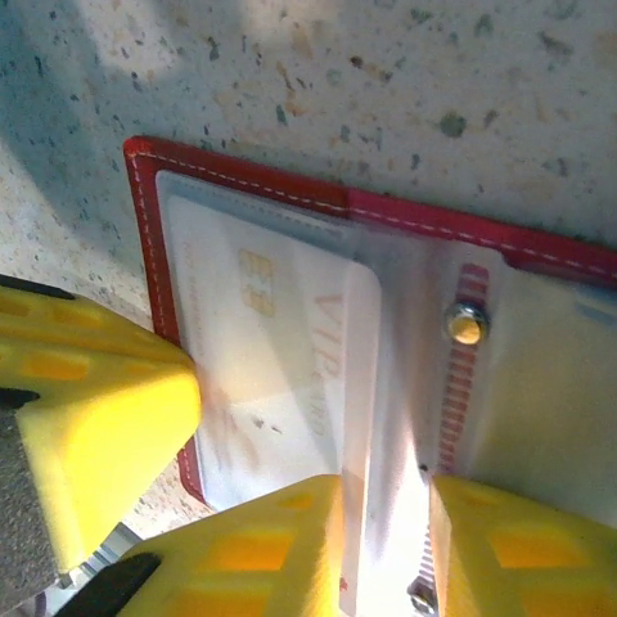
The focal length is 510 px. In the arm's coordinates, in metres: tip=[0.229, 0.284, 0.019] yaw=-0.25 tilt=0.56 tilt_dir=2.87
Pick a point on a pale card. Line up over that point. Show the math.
Pale card: at (269, 347)
Spot straight below the gripper: (398, 486)
Error right in the image ≈ -0.029 m
Error up in the image ≈ 0.022 m
Image right, in the arm's axes = (cos(yaw), sin(yaw)) = (cos(-0.25), sin(-0.25)) = (0.969, -0.247)
Image up, in the arm's axes = (-sin(yaw), cos(yaw)) = (0.247, 0.969)
Move = error right × image right + error up × image up = -0.029 × (0.969, -0.247) + 0.022 × (0.247, 0.969) = (-0.023, 0.028) m
Target = tip + move = (0.229, 0.284) + (-0.023, 0.028) = (0.206, 0.312) m
Length of the move = √((-0.023)² + 0.028²) = 0.036 m
Lined up to begin with (within 0.02 m)? 0.036 ≥ 0.02, so no
